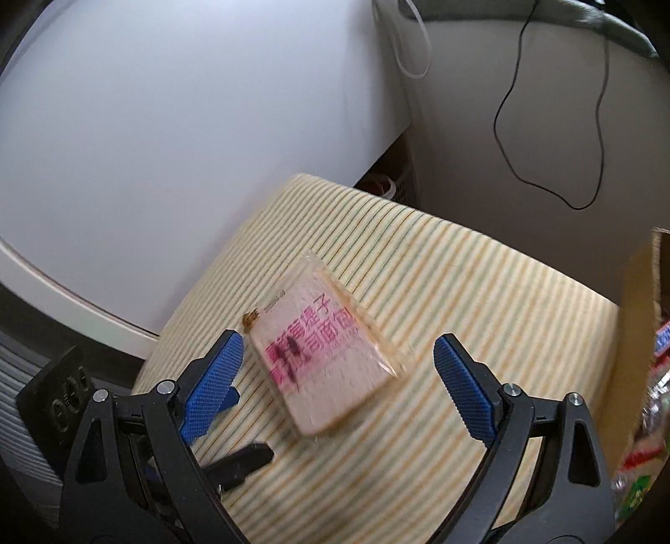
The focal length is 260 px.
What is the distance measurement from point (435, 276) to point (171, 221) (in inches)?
10.98

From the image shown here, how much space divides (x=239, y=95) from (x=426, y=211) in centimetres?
60.1

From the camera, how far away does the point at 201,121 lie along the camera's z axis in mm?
225

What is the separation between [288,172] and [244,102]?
0.402 ft

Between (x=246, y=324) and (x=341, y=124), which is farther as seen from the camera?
(x=341, y=124)

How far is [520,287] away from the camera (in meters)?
0.156

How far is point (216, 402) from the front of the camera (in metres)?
0.080

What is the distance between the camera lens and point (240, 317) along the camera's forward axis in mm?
240

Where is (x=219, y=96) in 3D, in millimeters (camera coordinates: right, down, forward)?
(-132, -188, 224)

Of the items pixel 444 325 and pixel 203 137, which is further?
pixel 203 137

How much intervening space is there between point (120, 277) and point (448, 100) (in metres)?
0.569

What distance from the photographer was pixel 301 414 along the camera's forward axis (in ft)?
0.480

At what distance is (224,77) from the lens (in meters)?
0.214

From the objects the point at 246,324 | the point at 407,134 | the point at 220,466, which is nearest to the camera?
the point at 220,466

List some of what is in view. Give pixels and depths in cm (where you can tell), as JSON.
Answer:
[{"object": "white wall", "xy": [167, 147], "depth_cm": 21.0}, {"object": "cardboard snack box", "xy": [640, 326]}]

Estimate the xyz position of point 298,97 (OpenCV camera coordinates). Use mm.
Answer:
(-51, -226, 294)

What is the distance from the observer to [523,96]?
25.3cm

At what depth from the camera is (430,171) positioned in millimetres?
571
